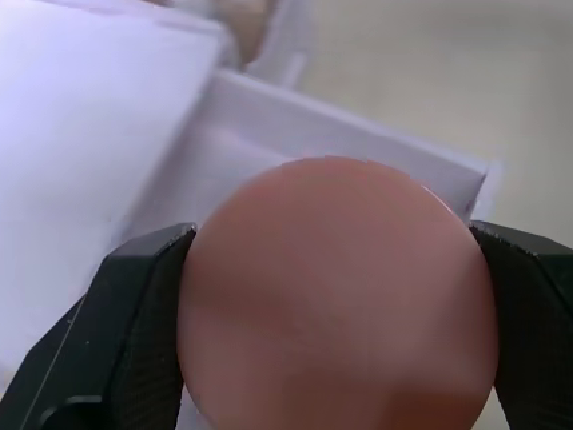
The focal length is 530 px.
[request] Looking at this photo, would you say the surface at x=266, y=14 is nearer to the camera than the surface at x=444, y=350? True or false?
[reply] false
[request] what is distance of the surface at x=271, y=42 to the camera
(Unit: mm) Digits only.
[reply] 319
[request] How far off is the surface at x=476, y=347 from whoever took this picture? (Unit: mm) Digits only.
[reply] 80
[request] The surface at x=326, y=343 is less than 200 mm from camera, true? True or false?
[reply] true
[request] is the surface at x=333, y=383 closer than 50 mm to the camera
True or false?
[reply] false
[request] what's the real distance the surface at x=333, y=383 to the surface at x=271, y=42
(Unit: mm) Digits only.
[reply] 274
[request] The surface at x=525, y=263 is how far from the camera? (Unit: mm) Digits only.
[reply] 73
